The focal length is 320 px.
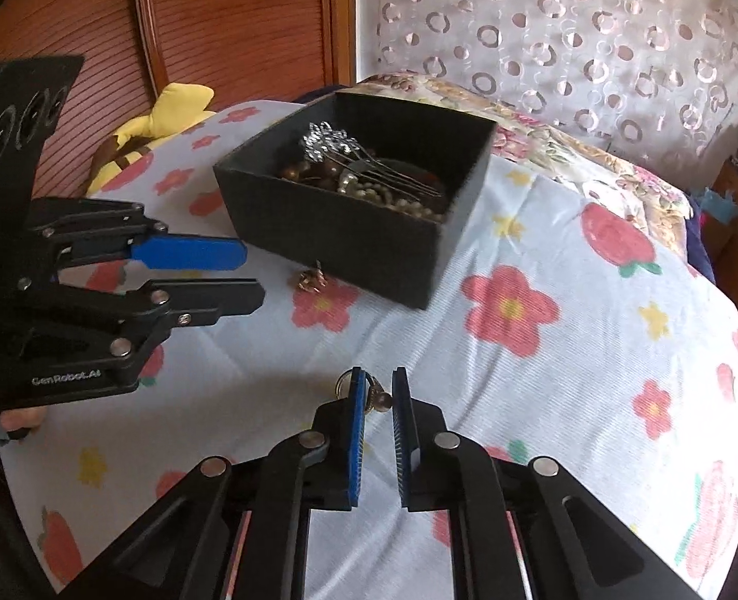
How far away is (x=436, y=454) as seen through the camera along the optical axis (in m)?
0.074

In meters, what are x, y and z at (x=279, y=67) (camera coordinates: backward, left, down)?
(-0.845, 0.312, -0.789)

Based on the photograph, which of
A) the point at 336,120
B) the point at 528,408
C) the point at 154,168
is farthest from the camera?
the point at 154,168

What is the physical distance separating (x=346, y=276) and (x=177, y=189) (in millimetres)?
198

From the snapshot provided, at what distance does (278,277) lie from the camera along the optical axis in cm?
17.2

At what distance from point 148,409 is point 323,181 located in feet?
0.552

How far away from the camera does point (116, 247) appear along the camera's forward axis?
0.115 meters

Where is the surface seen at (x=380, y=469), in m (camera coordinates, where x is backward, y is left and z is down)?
(-0.113, -0.004, 0.067)

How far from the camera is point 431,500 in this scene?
0.066 m

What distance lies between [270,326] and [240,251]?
0.136 feet

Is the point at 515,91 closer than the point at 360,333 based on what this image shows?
No

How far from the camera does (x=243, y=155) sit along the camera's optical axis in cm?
16.0

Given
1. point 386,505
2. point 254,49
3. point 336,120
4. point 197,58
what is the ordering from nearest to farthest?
point 386,505, point 336,120, point 197,58, point 254,49

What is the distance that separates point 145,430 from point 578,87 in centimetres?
204.5

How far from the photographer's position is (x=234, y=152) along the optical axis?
15.2cm

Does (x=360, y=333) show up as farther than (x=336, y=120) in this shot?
No

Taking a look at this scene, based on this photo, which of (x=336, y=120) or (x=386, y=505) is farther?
(x=336, y=120)

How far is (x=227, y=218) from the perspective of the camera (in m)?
0.205

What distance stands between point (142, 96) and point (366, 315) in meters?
0.888

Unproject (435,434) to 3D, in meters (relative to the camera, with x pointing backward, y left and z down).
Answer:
(-0.079, -0.018, 0.036)

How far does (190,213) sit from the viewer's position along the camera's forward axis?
213 mm

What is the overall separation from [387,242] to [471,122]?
0.118m

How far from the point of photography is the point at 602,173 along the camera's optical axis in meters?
0.765
